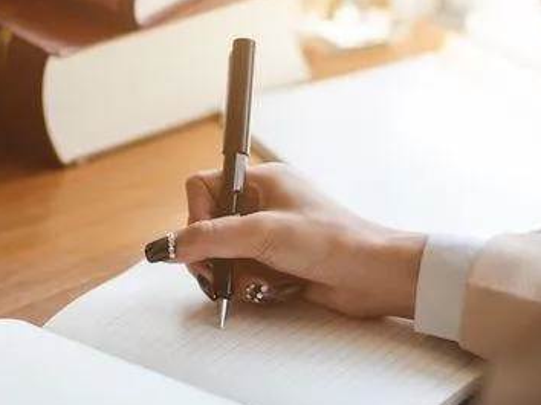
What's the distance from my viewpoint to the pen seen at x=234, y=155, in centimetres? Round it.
About 115 centimetres.
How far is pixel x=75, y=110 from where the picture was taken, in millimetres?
The camera is 1271 millimetres from pixel x=75, y=110.
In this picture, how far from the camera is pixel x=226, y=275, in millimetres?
It's 1129 millimetres away.
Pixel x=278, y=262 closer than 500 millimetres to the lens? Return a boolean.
false
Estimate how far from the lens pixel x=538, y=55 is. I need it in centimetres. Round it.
Somewhere near 143 centimetres.
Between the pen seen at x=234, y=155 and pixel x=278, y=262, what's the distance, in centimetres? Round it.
Close to 6 centimetres.
